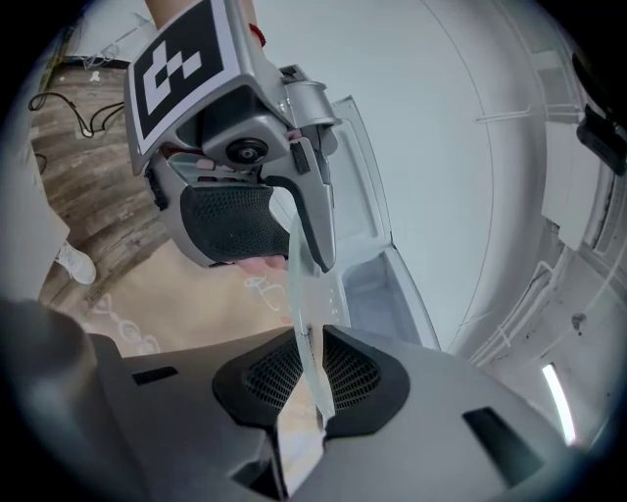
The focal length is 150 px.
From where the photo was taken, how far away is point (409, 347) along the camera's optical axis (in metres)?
0.052

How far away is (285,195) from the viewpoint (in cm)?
29.8

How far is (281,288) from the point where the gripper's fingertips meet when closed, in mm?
181

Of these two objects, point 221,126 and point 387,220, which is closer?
point 221,126

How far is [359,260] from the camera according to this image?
42.3cm

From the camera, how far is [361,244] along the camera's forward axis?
1.281 ft

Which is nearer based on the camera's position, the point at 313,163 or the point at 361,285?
the point at 313,163

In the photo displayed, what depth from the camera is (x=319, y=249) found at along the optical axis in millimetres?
130

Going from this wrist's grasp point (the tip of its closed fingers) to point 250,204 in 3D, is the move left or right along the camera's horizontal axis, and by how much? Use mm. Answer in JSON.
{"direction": "left", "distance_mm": 47}

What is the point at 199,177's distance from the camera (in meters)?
0.072

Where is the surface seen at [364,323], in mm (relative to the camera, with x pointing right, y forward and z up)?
(194, 532, -272)

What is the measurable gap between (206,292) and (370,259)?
1.304 feet

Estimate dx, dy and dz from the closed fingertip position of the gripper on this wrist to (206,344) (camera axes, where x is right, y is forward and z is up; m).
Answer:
(-0.100, 0.006, -0.037)

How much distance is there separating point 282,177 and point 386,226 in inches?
12.27

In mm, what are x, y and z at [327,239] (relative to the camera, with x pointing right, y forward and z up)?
(11, 127, 12)

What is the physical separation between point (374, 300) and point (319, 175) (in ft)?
1.894

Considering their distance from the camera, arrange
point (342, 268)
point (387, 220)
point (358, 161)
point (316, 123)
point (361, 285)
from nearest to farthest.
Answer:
point (316, 123), point (358, 161), point (387, 220), point (342, 268), point (361, 285)

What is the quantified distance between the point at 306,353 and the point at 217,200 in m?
0.110

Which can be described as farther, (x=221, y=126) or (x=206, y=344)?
(x=206, y=344)

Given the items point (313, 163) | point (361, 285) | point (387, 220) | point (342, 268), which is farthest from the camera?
point (361, 285)

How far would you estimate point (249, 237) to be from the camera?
0.108 m

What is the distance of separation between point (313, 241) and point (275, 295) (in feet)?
0.542

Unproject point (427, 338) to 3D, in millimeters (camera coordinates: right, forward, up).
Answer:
(220, 226, -167)

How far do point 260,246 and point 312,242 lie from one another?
0.144 ft

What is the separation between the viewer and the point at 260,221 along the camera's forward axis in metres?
0.122

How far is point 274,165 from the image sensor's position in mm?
108

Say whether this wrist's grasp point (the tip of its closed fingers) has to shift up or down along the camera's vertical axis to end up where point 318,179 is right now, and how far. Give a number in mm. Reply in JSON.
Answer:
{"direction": "up", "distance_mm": 111}
